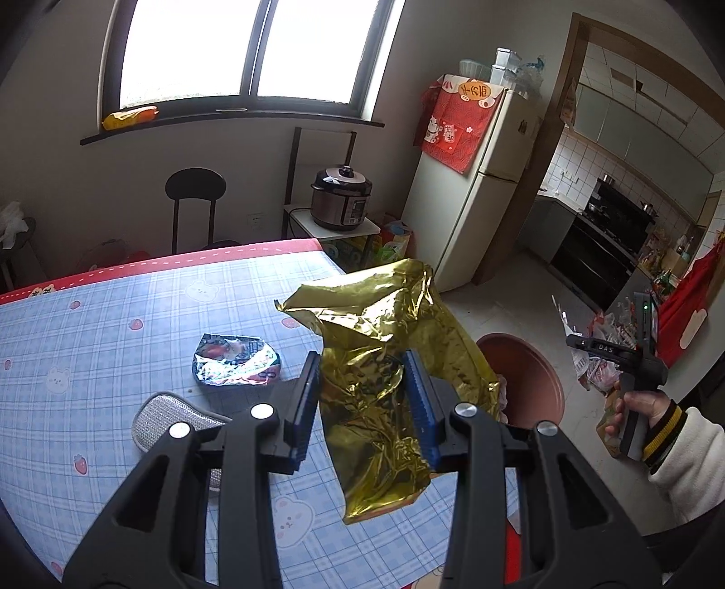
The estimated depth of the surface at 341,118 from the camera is 128.1 centimetres.
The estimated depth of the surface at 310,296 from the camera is 12.9 centimetres.
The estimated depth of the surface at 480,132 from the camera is 120.4 centimetres.
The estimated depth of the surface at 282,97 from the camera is 114.3 centimetres.
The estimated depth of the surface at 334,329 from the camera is 11.6 centimetres.
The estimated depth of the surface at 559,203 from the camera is 244.8 centimetres.
